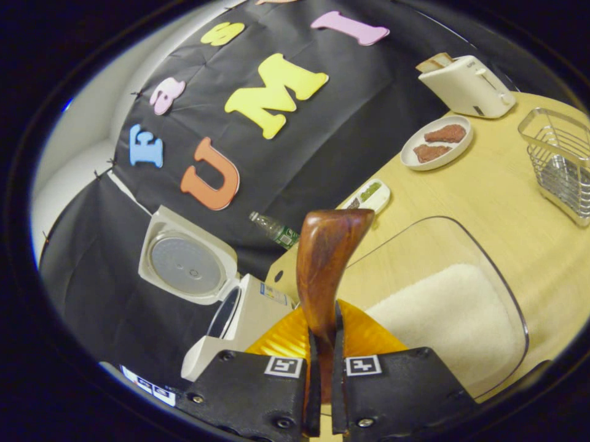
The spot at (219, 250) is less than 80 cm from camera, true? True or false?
True

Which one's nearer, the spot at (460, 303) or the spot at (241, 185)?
spot at (460, 303)

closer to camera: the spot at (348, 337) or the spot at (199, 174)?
spot at (348, 337)

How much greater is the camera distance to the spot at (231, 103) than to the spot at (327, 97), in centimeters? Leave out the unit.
8.1

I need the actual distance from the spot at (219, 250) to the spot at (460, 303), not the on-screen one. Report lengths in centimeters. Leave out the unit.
40.2

